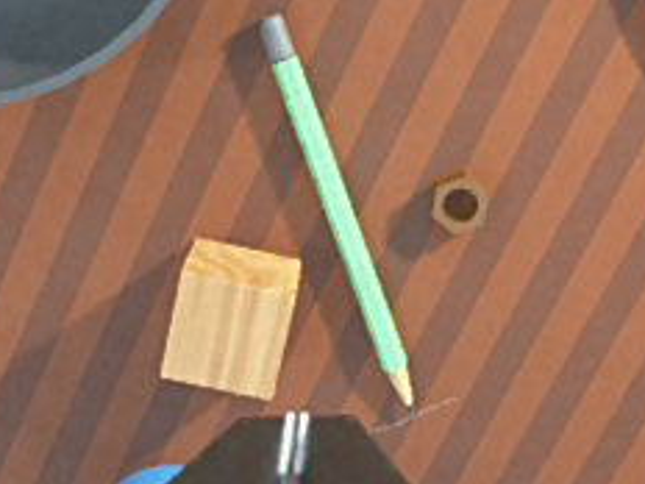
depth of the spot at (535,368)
Around 36.5 centimetres
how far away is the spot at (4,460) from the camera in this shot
Around 38.0 centimetres
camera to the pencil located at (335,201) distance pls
Around 34.3 centimetres
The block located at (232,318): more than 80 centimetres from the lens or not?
No
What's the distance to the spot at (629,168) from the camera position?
Around 34.5 centimetres
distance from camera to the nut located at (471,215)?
Around 34.5 centimetres
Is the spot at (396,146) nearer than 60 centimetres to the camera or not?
Yes
